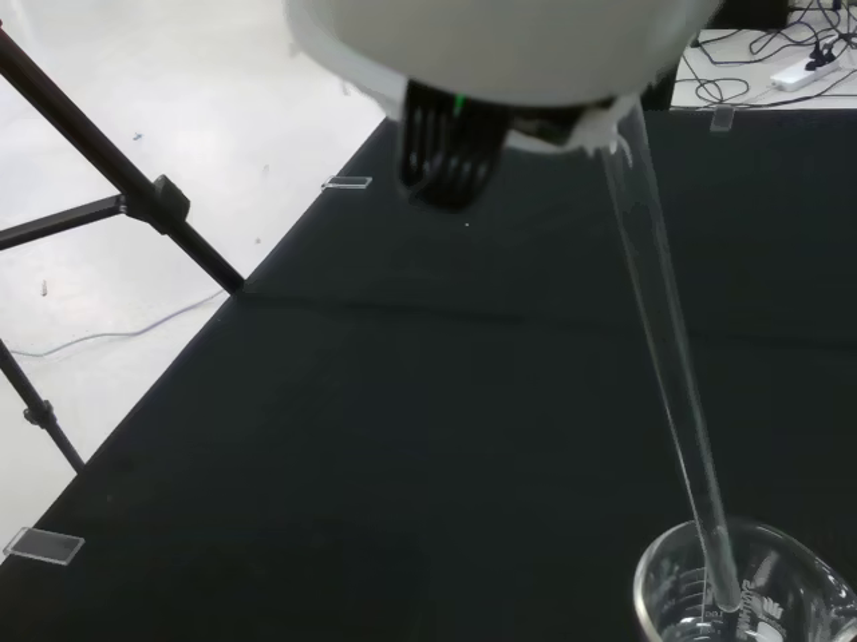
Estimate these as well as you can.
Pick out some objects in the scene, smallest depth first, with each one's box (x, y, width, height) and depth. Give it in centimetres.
1. clear glass beaker: [633, 519, 224, 123]; 30.3 cm
2. black tripod: [0, 21, 244, 451]; 62.0 cm
3. white power strip: [771, 58, 69, 34]; 243.8 cm

